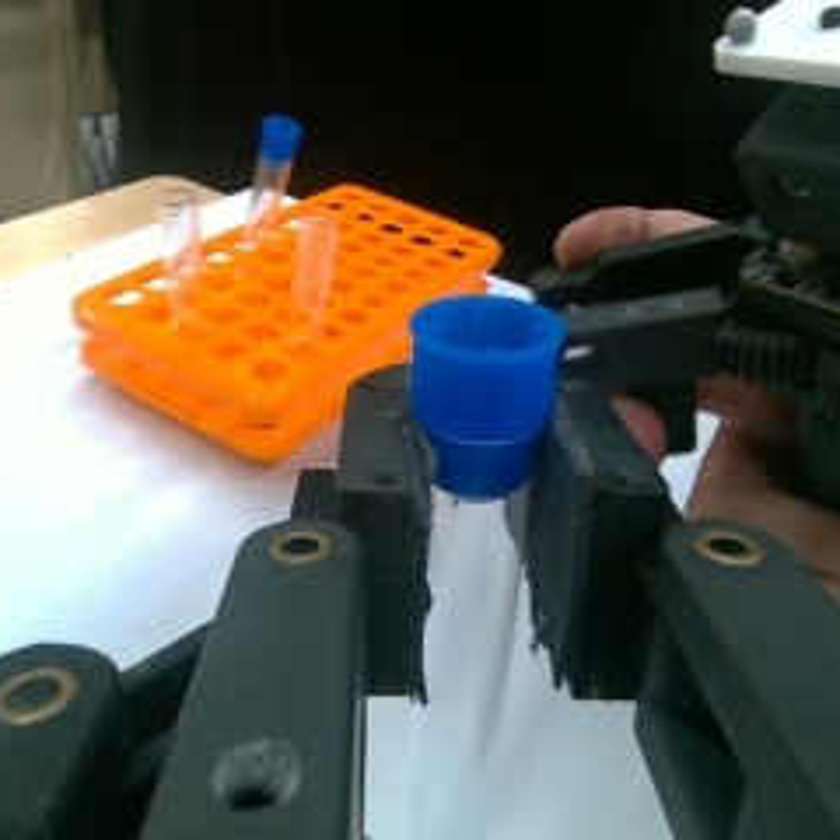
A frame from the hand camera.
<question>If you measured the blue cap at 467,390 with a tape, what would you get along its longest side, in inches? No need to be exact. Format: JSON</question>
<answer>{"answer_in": 1}</answer>
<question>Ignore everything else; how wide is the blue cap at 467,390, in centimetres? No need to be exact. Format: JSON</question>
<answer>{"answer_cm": 2}</answer>
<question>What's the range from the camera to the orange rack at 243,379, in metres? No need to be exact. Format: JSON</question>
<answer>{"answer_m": 0.32}</answer>
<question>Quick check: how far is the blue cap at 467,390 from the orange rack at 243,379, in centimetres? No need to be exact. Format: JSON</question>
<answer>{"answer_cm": 24}</answer>
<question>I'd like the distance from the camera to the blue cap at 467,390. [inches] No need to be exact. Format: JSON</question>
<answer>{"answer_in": 4}</answer>
